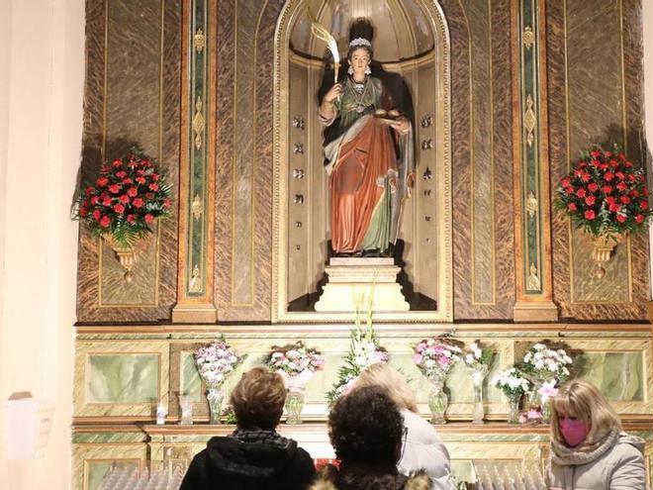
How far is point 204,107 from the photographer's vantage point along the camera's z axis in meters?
9.16

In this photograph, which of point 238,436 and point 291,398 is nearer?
point 238,436

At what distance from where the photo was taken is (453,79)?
363 inches

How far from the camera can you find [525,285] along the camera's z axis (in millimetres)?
8867

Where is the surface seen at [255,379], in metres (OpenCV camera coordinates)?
(-0.27, 0.51, 3.84)

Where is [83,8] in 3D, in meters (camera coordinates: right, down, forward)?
(-2.22, -2.16, 9.23)

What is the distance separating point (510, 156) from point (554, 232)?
0.78 meters

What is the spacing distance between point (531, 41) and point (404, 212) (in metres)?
1.98

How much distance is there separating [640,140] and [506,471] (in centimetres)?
470

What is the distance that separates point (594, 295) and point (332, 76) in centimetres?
326

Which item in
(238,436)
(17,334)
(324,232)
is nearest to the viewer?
(238,436)

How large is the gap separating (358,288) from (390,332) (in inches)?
21.1

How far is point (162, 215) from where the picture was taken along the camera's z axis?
8.82 metres

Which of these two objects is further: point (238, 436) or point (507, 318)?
point (507, 318)

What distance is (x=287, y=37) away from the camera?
937 cm

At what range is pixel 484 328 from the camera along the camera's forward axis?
8.76 metres

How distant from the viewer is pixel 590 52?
9062 millimetres

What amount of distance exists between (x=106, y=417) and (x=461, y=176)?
379cm

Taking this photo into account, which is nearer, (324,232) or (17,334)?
(17,334)

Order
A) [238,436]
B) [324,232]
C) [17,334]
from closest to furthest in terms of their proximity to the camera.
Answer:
1. [238,436]
2. [17,334]
3. [324,232]

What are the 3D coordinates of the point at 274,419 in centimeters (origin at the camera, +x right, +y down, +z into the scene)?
(-20, 66, 384)

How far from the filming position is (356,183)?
9.40m

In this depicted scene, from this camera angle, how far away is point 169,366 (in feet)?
29.0
